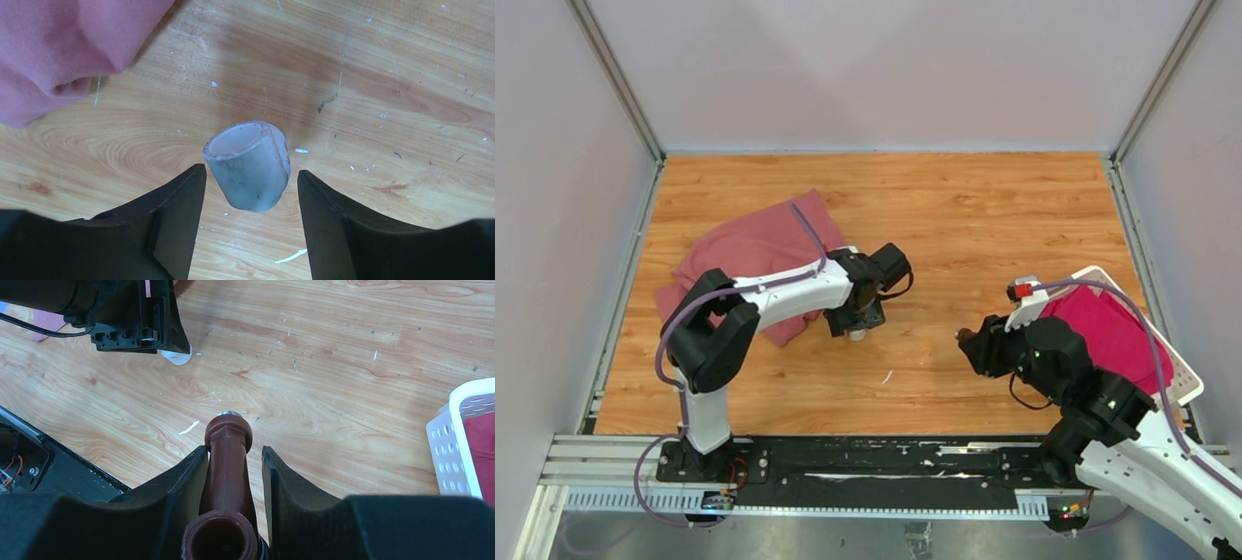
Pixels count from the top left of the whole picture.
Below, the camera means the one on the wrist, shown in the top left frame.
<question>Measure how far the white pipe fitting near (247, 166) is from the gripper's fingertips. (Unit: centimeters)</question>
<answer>3.7 centimetres</answer>
